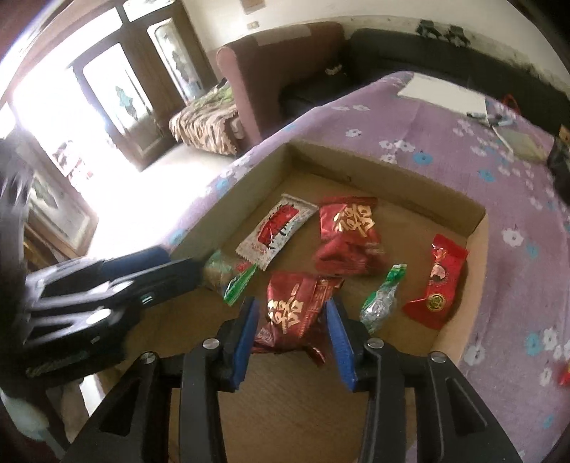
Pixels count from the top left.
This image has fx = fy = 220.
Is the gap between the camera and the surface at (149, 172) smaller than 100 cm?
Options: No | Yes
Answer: No
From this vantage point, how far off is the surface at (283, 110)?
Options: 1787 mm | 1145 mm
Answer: 1145 mm
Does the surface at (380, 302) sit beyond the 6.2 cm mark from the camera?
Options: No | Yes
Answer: Yes
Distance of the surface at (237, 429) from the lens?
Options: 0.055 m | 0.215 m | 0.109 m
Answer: 0.109 m
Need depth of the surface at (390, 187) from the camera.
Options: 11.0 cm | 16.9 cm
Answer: 16.9 cm
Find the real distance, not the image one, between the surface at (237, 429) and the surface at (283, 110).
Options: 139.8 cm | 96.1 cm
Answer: 139.8 cm
